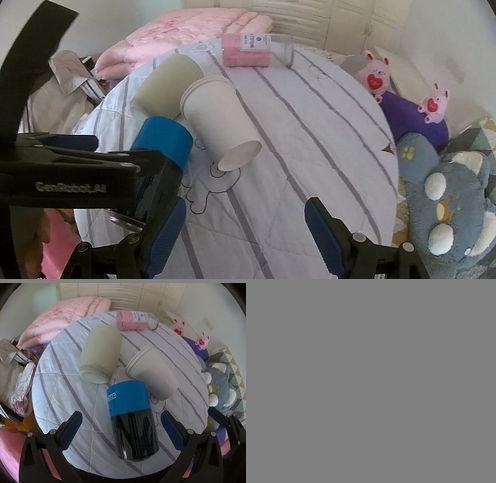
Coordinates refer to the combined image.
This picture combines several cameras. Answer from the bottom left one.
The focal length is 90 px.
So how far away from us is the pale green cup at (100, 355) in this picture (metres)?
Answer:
0.145 metres.
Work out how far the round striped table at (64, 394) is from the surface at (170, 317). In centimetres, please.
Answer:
151.4 centimetres.
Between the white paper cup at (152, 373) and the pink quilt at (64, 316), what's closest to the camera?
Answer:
The white paper cup.
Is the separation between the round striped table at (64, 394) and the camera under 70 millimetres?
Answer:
No.
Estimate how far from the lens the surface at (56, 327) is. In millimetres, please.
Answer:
547 millimetres.
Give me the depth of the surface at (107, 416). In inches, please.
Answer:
6.4 inches.
